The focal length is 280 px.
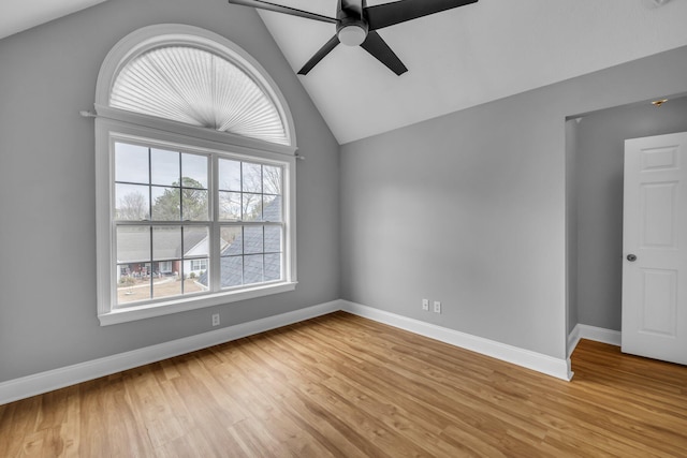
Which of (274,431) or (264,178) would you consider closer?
(274,431)

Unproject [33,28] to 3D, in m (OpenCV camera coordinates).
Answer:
(-2.36, -1.53, 2.13)

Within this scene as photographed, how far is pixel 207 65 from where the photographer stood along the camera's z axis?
3.05 meters

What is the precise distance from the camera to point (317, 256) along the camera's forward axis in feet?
13.2

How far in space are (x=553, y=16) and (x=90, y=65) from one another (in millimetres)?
3666

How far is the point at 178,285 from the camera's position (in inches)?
114

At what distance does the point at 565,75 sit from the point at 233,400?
365cm

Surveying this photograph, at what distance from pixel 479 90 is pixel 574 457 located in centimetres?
284

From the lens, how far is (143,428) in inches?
70.2

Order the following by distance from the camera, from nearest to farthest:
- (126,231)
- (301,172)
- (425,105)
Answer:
1. (126,231)
2. (425,105)
3. (301,172)

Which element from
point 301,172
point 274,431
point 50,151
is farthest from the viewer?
point 301,172

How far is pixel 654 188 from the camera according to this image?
2.60m

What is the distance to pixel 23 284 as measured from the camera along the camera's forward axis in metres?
2.10

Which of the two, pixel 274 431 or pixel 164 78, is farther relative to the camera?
pixel 164 78

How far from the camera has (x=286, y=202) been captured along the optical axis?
12.3 feet

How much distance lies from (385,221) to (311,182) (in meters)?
1.18

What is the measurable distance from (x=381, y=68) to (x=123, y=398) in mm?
3760

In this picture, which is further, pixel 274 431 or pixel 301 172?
pixel 301 172

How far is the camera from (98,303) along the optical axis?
93.1 inches

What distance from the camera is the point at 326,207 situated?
414cm

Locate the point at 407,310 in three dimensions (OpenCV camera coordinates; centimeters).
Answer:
(79, 100, 344)

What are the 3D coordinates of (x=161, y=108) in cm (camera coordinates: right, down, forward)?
(-180, -119, 276)

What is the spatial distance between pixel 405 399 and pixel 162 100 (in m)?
3.47
